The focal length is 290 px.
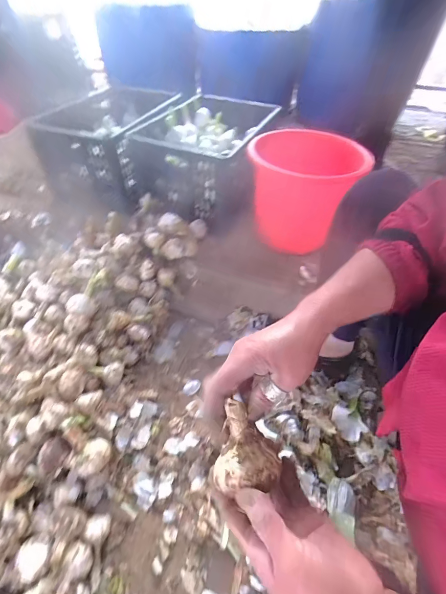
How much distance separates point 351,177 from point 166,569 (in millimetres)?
784

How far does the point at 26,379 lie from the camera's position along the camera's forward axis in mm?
546

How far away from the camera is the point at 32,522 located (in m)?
0.474

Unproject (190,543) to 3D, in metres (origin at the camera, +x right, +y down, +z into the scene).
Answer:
(-0.056, 0.421, 0.495)

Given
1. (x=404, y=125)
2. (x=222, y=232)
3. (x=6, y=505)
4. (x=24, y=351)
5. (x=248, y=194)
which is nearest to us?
(x=6, y=505)

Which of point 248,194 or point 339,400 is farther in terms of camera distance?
point 248,194

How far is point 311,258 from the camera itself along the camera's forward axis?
2.540 ft

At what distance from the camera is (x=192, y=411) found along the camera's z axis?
0.629 m

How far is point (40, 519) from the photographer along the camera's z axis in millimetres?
475

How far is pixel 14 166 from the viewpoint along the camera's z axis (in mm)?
1106

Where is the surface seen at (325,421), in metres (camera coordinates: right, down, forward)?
(0.208, 0.254, 0.589)

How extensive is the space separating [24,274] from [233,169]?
64.5 centimetres

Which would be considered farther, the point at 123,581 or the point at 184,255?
the point at 184,255

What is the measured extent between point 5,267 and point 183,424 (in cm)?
71.0

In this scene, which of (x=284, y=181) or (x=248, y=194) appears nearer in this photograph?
(x=284, y=181)

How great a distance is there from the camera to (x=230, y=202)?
30.30 inches

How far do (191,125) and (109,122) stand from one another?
29.8 centimetres

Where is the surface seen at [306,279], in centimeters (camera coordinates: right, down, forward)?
(21.0, -4.4, 72.6)

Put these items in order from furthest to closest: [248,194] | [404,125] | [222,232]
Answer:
1. [404,125]
2. [222,232]
3. [248,194]

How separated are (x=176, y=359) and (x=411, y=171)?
1.351 m

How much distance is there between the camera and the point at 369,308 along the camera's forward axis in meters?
0.294

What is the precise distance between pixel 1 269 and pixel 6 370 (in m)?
0.462

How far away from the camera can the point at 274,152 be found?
0.761m
